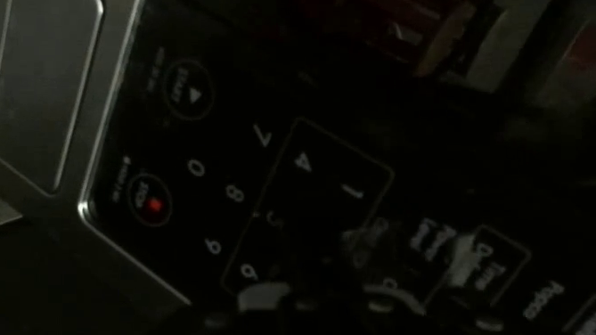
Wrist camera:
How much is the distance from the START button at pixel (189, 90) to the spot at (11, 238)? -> Estimated: 18.5 centimeters.
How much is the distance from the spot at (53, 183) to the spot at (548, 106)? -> Estimated: 15.3 centimeters.
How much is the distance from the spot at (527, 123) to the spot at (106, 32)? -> Estimated: 11.7 centimeters.
